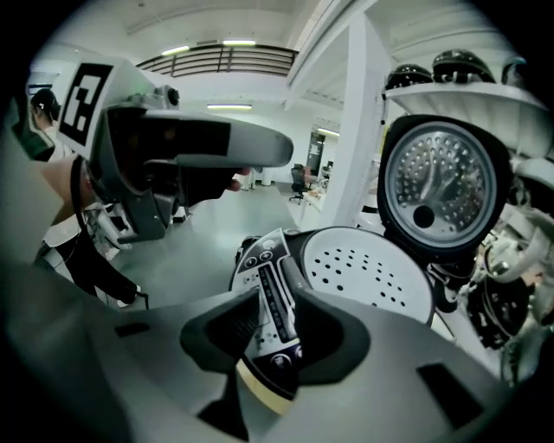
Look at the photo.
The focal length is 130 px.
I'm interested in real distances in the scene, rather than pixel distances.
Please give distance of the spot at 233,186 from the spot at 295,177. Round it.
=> 392 centimeters
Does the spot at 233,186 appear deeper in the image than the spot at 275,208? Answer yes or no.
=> No
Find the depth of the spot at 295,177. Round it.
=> 379 centimeters
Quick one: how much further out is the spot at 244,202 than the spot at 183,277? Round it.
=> 175 centimeters
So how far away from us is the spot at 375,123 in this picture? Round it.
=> 59 centimeters
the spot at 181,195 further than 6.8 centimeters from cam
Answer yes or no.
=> Yes
